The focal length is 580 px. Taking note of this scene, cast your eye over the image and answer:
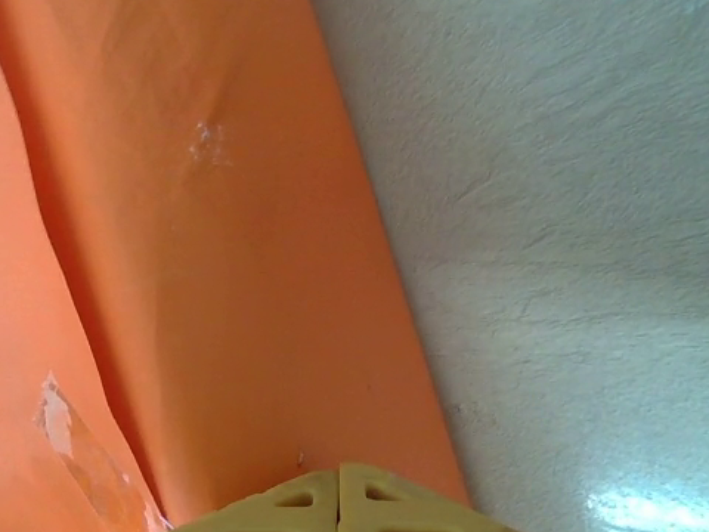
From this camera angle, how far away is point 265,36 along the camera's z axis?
0.108 meters

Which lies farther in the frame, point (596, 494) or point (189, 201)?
point (596, 494)

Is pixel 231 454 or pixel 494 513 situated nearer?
pixel 231 454

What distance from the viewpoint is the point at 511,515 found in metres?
0.135

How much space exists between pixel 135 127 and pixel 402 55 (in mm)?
59

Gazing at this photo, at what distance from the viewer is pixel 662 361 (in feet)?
0.357

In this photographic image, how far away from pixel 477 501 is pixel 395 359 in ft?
0.150

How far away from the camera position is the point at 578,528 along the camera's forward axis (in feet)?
0.414

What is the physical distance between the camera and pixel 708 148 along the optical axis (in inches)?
3.84

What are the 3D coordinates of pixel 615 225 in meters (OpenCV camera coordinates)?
(0.048, -0.007, 0.109)

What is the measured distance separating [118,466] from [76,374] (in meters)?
0.019

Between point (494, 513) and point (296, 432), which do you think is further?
point (494, 513)

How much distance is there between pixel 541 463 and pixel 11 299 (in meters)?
0.117

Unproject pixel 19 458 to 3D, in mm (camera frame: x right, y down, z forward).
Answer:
(-76, 44, 128)

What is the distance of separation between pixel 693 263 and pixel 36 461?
0.453 feet

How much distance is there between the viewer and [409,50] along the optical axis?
0.408 ft

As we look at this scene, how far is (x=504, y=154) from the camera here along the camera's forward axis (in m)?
0.118

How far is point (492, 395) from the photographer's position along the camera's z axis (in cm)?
13.1

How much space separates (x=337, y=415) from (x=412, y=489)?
31 mm

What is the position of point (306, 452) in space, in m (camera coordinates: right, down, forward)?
(-0.009, 0.034, 0.104)

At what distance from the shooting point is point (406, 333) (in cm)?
12.9
